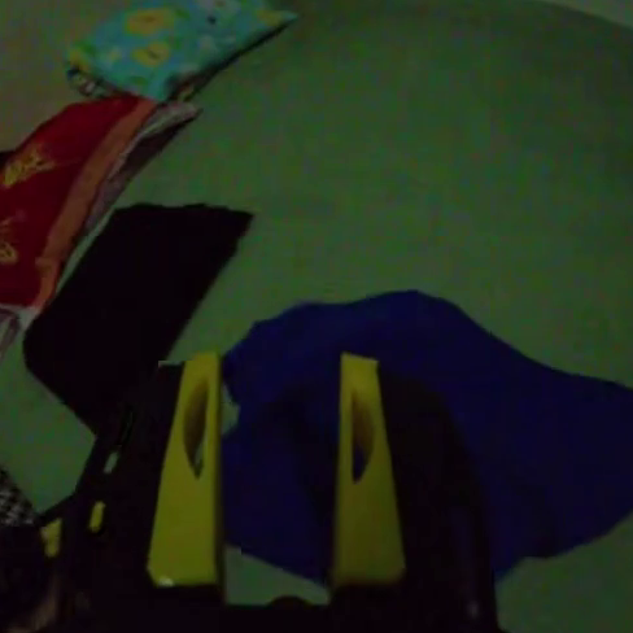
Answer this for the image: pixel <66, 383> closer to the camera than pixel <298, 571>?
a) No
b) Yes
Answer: a)
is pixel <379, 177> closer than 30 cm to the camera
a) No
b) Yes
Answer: a)
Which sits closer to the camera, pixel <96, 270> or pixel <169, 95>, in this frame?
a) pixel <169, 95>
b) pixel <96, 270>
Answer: b)
